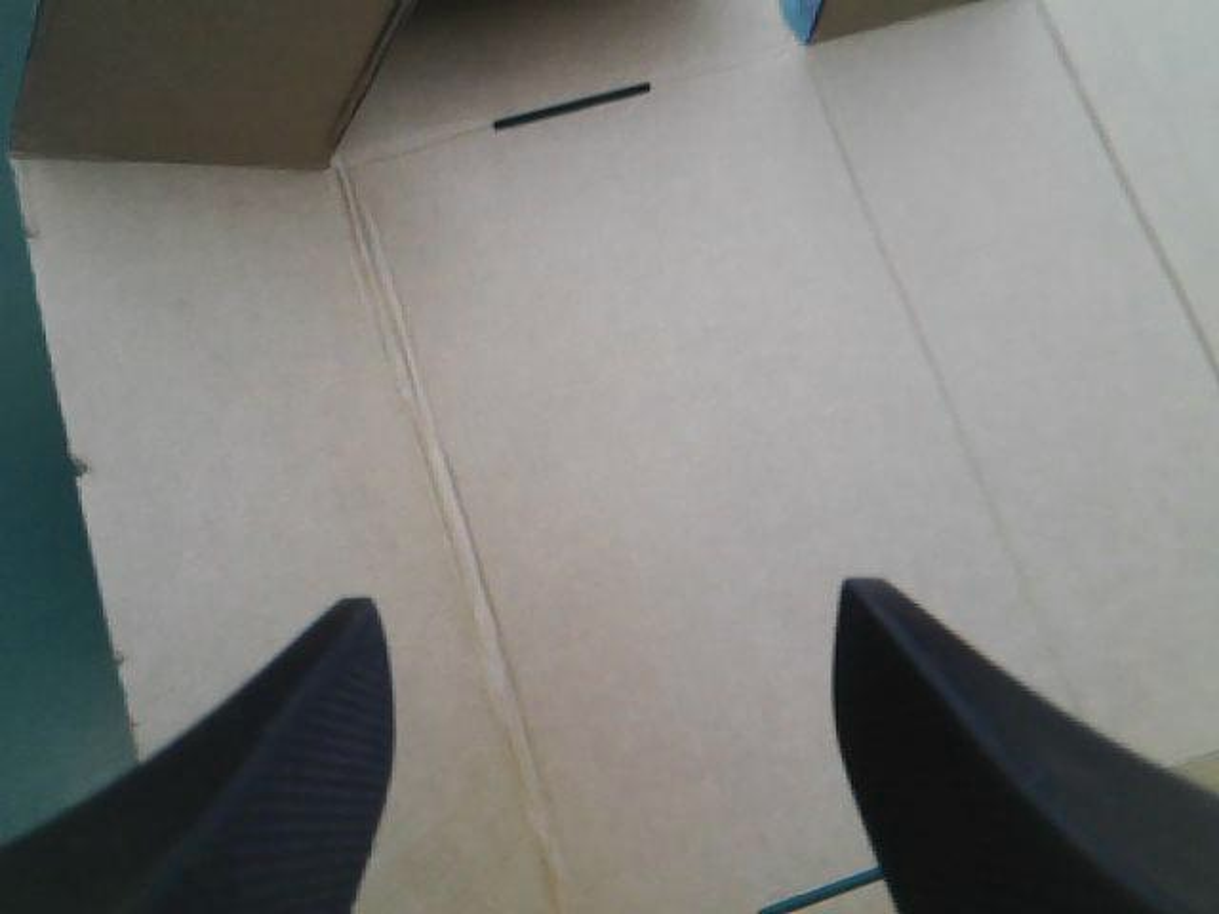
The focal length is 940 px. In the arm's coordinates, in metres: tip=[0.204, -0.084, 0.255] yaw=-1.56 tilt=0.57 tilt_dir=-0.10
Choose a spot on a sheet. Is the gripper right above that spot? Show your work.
Sheet: at (29, 574)
Spot straight below the gripper: (566, 624)
Gap right in the image ≈ -0.171 m
Gap up in the image ≈ 0.021 m
Image right, in the arm's axes = (cos(yaw), sin(yaw)) = (cos(-1.56), sin(-1.56)) = (0.011, -1.000)
Image up, in the arm's axes = (-sin(yaw), cos(yaw)) = (1.000, 0.011)
Move = gap right * image right + gap up * image up = -0.171 * (0.011, -1.000) + 0.021 * (1.000, 0.011) = (0.019, 0.171) m
Goal = tip + move = (0.204, -0.084) + (0.019, 0.171) = (0.223, 0.087) m
Length of the move = sqrt(0.019^2 + 0.171^2) = 0.172 m
Lined up (within 0.02 m)? 0.172 >= 0.02, so no
